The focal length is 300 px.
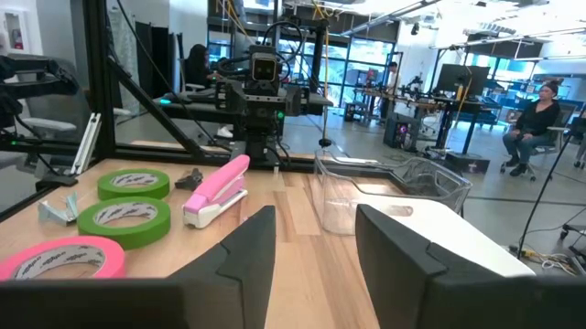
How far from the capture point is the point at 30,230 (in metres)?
0.406

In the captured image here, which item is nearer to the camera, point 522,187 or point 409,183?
point 409,183

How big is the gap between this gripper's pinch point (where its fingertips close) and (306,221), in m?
0.424

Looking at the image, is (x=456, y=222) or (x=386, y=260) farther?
(x=456, y=222)

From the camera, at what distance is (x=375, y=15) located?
512.6cm

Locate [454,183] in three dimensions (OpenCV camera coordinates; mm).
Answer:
(304, 31, 547)

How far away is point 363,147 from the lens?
4.710m

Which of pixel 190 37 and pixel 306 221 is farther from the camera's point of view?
pixel 190 37

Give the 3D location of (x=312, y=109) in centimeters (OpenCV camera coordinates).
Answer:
(9.4, -24.0, 125.2)

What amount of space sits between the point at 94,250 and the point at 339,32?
5.674 metres

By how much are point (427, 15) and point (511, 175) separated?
2.929 metres

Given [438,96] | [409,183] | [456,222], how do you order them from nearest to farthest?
[456,222]
[409,183]
[438,96]

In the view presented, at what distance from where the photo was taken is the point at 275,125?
0.745 metres

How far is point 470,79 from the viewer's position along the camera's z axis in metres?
4.306

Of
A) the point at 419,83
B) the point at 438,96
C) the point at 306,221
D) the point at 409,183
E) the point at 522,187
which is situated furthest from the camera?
the point at 419,83

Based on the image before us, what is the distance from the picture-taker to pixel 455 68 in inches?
172.56

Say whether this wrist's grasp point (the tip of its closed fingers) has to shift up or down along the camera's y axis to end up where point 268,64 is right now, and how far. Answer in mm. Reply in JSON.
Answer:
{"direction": "up", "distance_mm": 218}

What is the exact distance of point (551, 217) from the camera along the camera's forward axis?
2.930m

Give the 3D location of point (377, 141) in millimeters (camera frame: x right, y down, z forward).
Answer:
(1514, -436, 5152)

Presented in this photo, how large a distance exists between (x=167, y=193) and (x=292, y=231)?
25.3cm

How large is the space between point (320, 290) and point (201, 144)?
69.4 cm

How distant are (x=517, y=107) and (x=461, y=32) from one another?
61.52 inches

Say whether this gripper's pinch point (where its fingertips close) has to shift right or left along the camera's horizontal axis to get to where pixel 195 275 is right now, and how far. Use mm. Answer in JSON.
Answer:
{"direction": "left", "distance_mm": 29}

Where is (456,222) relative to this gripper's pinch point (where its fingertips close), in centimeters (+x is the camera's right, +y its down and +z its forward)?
(22.7, 6.2, 31.4)

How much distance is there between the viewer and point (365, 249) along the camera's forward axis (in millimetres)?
94

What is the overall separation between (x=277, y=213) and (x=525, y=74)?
6250mm

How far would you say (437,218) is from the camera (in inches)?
18.17
